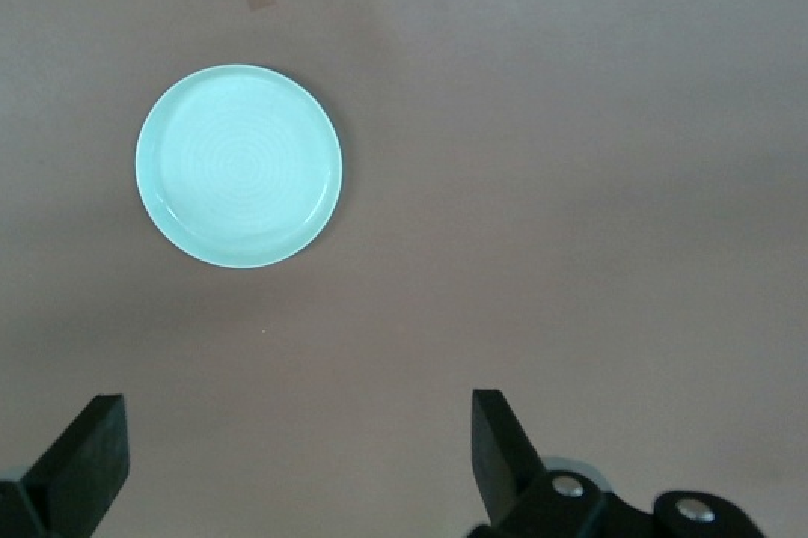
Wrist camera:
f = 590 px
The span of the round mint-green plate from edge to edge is 19 cm.
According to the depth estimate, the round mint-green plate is 54 cm from the camera.
